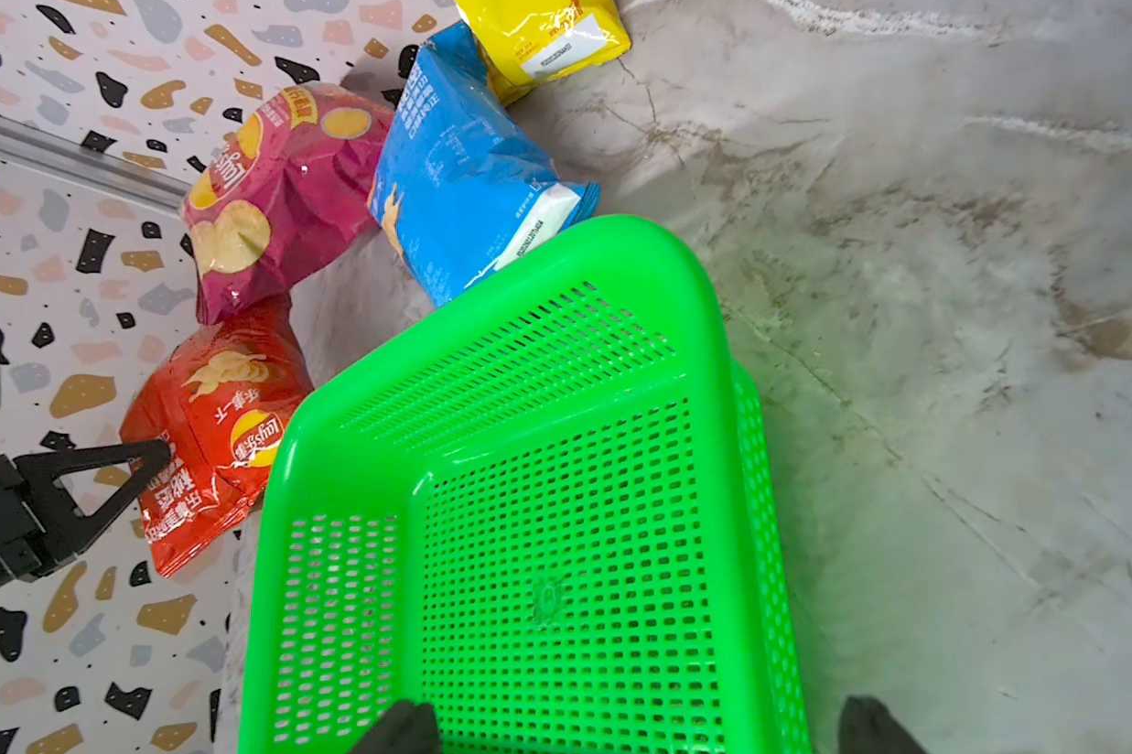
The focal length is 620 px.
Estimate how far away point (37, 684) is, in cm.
62.5
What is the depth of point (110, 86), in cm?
63.8
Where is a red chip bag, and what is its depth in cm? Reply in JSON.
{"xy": [219, 399], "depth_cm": 44.2}
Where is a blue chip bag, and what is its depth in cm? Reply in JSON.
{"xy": [469, 197], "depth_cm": 37.2}
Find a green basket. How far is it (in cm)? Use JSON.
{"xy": [518, 540], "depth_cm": 38.6}
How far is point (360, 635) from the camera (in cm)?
42.5
